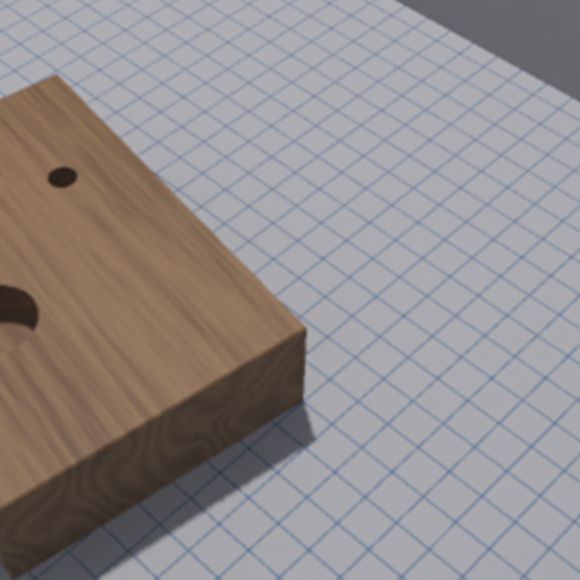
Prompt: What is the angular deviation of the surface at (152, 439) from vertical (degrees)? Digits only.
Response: 0

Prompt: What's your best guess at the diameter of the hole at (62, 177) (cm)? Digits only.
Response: 0.8

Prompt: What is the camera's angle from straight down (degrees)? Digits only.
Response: 40

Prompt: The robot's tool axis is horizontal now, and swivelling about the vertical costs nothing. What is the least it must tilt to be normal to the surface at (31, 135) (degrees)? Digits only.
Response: 90

